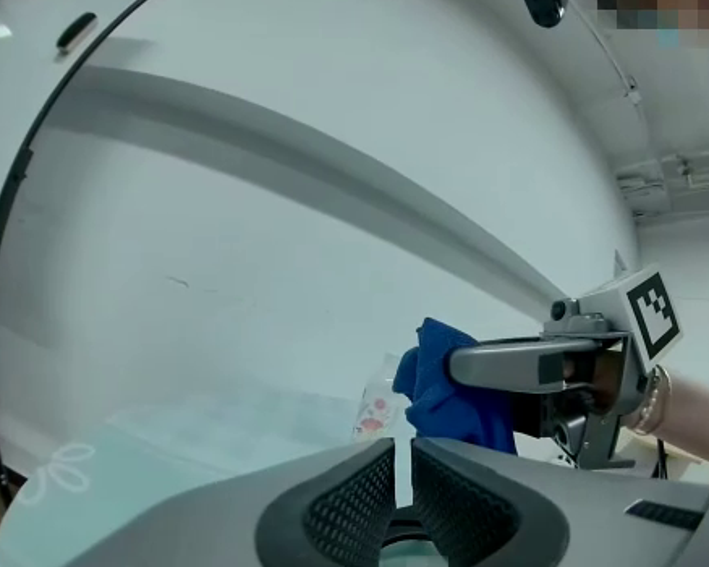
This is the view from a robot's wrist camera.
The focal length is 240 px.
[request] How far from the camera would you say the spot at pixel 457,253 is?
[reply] 94.5 cm
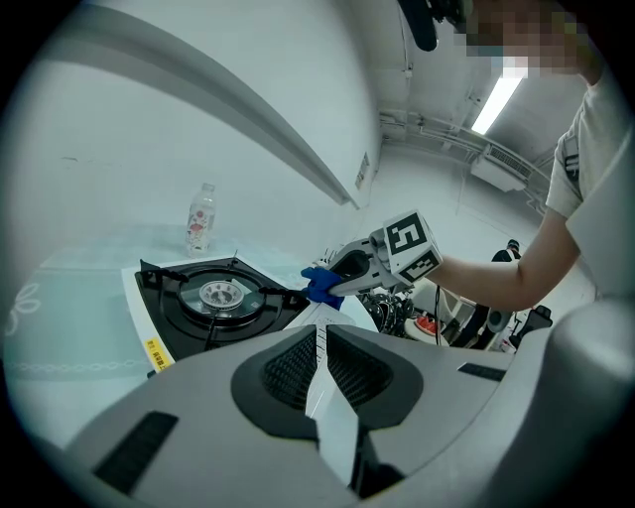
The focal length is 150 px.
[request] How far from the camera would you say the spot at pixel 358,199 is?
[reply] 244.4 cm
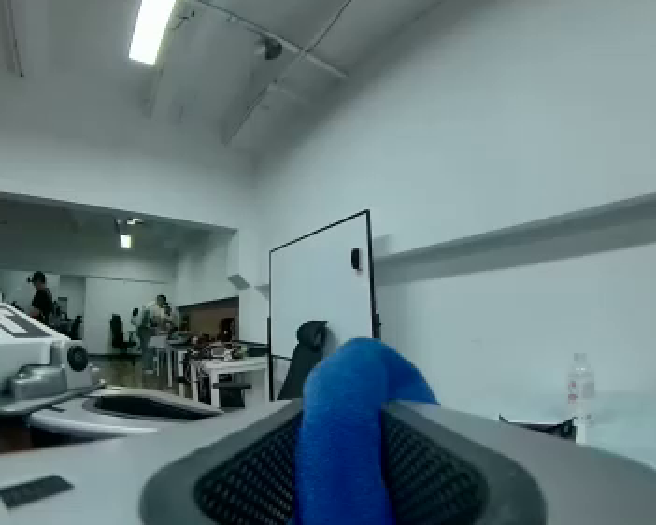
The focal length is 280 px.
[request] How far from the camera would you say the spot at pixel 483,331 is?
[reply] 124.9 cm
